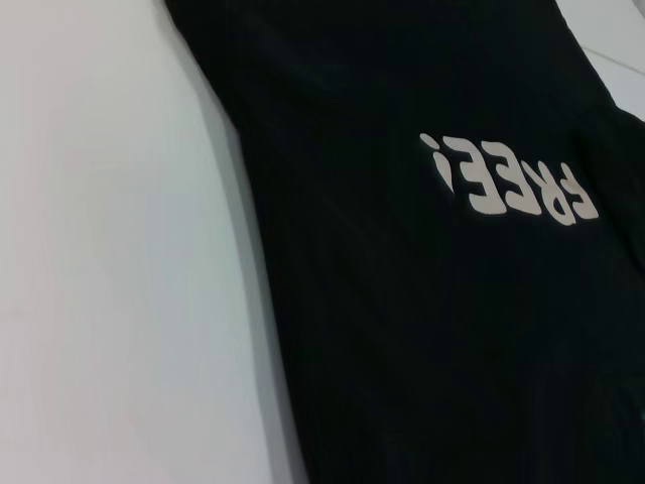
The photo places the lettering located at x=510, y=176 at a depth of 38.8 centimetres.
The distance from the camera to the shirt located at x=423, y=324 is 26.4 centimetres.
The spot at pixel x=384, y=36 sits 38.5 centimetres from the camera.
Straight-line distance, the shirt located at x=423, y=324 to the spot at pixel x=556, y=216: 18.0 centimetres.
The lettering located at x=510, y=176 and the spot at pixel x=464, y=219 are 7.9 centimetres apart.
As far as I can tell, the spot at pixel x=464, y=219 is 32.8 centimetres from the camera.
Checking the spot at pixel x=570, y=125 against the spot at pixel x=556, y=216, the one with less depth is the spot at pixel x=556, y=216.
Looking at the spot at pixel x=17, y=380 and the spot at pixel x=597, y=254, the one further back is the spot at pixel x=597, y=254.
